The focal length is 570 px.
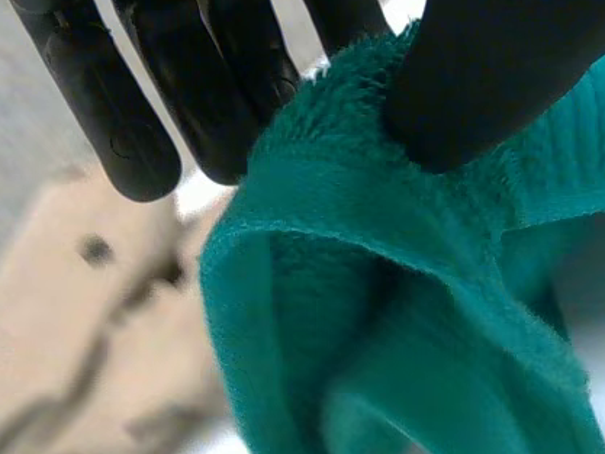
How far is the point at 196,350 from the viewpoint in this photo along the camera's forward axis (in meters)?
0.246

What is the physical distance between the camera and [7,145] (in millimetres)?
565

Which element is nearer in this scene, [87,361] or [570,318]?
[570,318]

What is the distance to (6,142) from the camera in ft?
1.851

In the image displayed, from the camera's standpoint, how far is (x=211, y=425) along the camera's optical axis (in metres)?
0.273

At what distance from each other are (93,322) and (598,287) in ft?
0.768

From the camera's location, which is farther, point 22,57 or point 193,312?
point 22,57

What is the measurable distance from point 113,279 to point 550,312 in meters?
0.222

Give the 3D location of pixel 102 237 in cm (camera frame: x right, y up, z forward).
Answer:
(-11.8, -0.6, 33.3)

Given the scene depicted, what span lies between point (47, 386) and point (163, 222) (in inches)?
4.59

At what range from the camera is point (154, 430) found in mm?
252

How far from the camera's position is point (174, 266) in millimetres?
365

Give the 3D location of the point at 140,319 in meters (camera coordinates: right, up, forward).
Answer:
(-0.084, -0.048, 0.298)

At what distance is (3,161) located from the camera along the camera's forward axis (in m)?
0.567

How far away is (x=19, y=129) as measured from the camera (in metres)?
0.567

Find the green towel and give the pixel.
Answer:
(409, 315)

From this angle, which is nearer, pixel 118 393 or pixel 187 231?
pixel 118 393

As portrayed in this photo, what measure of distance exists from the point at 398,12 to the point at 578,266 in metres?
0.499
